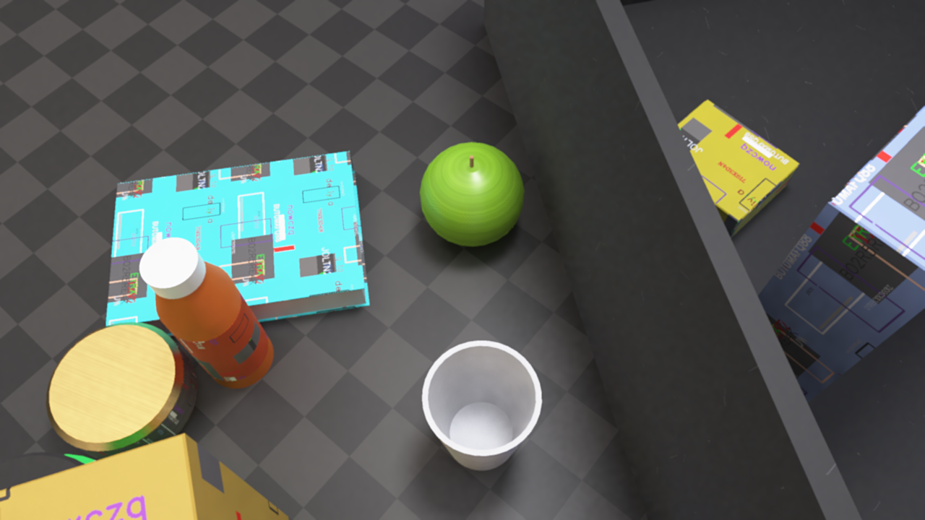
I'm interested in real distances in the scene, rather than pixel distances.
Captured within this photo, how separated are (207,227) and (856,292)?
0.41 metres

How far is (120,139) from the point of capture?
0.60m

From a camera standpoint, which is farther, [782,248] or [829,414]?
[782,248]

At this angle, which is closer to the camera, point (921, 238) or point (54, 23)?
point (921, 238)

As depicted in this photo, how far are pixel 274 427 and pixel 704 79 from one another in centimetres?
43.6

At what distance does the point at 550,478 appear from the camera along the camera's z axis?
0.46m

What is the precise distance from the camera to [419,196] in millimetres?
565

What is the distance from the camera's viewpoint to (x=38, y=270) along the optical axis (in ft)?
1.77

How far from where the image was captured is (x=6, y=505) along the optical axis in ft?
0.77

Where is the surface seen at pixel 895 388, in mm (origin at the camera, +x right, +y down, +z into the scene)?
(283, 84, 482)

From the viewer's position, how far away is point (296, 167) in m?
0.55

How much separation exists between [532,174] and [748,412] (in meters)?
0.33

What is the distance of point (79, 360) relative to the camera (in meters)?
0.47

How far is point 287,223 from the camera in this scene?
1.715ft

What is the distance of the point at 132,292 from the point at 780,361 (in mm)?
411

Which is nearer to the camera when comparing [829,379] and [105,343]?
[829,379]

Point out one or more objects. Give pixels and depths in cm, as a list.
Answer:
- cup (481, 402): 48.1 cm
- box (735, 164): 53.7 cm

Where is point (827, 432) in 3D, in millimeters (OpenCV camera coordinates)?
(232, 110, 468)
